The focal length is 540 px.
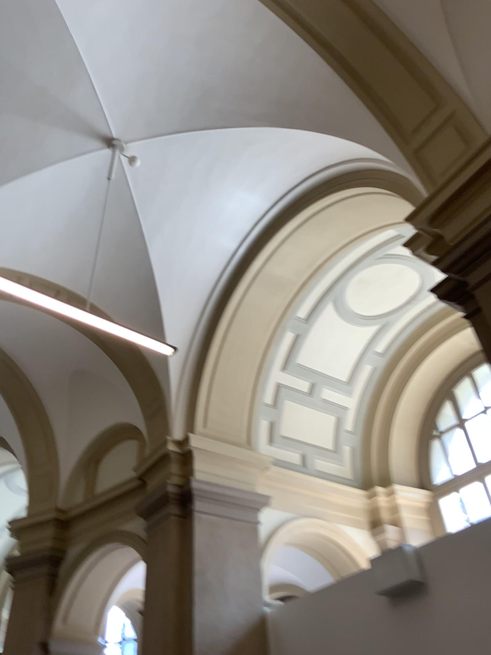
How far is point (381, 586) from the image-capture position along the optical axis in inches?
169

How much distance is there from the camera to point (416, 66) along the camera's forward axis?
402 cm

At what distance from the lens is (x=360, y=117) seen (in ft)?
14.4

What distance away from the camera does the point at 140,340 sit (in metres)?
4.16

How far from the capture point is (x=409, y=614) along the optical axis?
4098mm

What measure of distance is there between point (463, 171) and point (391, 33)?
135cm

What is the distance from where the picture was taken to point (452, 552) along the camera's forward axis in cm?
401

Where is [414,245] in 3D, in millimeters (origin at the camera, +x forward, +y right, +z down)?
(3857, 1192, -570)

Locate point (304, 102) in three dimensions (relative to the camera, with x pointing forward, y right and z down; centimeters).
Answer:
(468, 50, -193)

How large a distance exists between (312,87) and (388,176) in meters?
1.01

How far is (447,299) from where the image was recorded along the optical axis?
369 centimetres

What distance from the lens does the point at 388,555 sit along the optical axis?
4.43m

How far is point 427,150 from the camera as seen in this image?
3977mm

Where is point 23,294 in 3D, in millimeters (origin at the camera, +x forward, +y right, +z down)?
(3758, -1547, -219)
